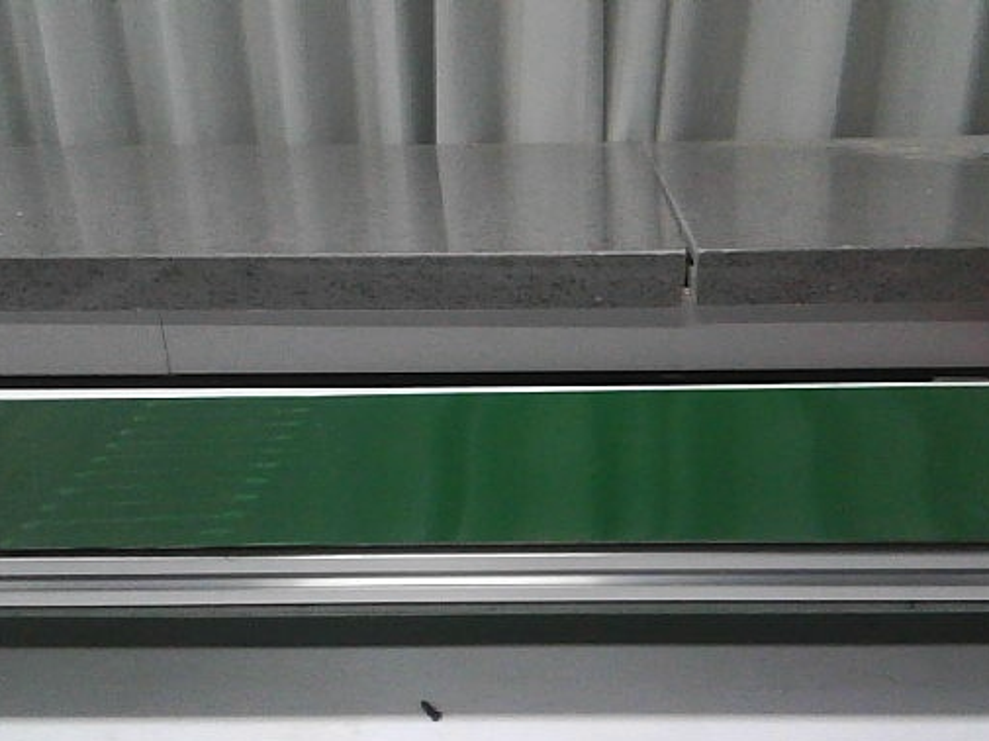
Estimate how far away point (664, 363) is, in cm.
68.6
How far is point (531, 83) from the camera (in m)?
1.202
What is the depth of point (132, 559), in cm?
34.6
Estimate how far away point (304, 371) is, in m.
0.697
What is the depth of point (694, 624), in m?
0.412
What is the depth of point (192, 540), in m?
0.345
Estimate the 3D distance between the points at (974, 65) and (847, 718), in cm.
112.9
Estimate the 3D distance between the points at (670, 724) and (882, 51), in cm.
117.7
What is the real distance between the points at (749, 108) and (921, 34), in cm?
22.9
